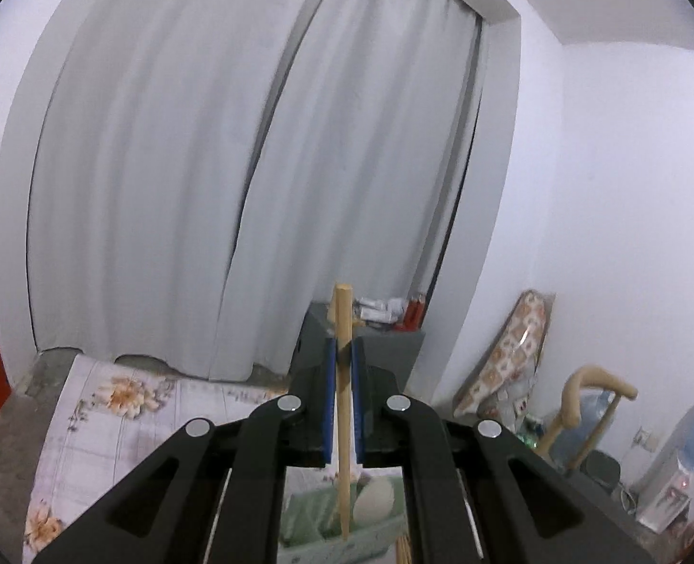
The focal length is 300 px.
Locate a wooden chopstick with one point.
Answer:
(341,401)

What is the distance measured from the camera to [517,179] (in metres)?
1.27

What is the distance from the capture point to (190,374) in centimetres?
120.7

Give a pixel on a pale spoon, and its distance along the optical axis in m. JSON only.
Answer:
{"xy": [374, 499], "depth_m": 0.221}

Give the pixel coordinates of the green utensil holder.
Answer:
(324, 525)

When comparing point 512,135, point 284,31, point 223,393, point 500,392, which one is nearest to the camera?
point 223,393

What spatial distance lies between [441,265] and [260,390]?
1274 mm

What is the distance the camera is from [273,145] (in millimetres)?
1031

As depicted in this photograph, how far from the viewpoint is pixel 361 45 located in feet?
3.38

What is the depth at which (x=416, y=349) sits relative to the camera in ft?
4.71

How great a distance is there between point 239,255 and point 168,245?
0.30 meters

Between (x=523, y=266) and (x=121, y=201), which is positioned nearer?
(x=121, y=201)

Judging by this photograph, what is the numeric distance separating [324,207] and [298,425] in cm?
122.7

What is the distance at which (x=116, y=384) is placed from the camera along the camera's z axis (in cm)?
41.8

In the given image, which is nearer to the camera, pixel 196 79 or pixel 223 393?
pixel 223 393

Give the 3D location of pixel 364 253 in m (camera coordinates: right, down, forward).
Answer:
(0.088, -0.142, 1.452)

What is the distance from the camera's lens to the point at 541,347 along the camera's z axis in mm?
1423

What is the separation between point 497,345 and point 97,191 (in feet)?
6.88

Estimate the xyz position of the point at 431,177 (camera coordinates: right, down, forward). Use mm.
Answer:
(456, -563, 1470)

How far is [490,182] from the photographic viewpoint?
1.31 metres
